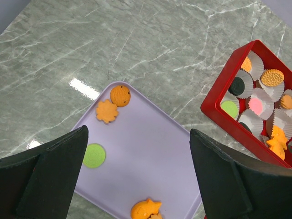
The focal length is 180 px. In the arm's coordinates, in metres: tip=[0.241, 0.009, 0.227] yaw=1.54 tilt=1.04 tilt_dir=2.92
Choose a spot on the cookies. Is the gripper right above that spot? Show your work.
Cookies: pixel (107, 111)
Spot straight below the gripper: (109, 132)
Gap right in the image ≈ -0.007 m
Gap up in the image ≈ 0.041 m
Image right, in the arm's axes = (cos(yaw), sin(yaw)) = (cos(1.54), sin(1.54)) = (0.031, 1.000)
Image up, in the arm's axes = (-sin(yaw), cos(yaw)) = (-1.000, 0.031)
Move = gap right * image right + gap up * image up = -0.007 * (0.031, 1.000) + 0.041 * (-1.000, 0.031) = (-0.041, -0.006) m
Goal = tip + move = (0.241, 0.009) + (-0.041, -0.006) = (0.200, 0.003) m
Distance to move = sqrt((-0.041)^2 + (-0.006)^2) = 0.041 m
Lined up (within 0.02 m)? 0.041 >= 0.02, so no
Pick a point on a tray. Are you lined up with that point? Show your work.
Tray: pixel (150, 155)
Spot straight below the gripper: (109, 132)
Gap right in the image ≈ 0.085 m
Gap up in the image ≈ -0.047 m
Image right, in the arm's axes = (cos(yaw), sin(yaw)) = (cos(1.54), sin(1.54)) = (0.031, 1.000)
Image up, in the arm's axes = (-sin(yaw), cos(yaw)) = (-1.000, 0.031)
Move = gap right * image right + gap up * image up = 0.085 * (0.031, 1.000) + (-0.047) * (-1.000, 0.031) = (0.050, 0.084) m
Goal = tip + move = (0.241, 0.009) + (0.050, 0.084) = (0.291, 0.093) m
Distance to move = sqrt(0.050^2 + 0.084^2) = 0.098 m
Lined up (within 0.02 m)? 0.098 >= 0.02, so no
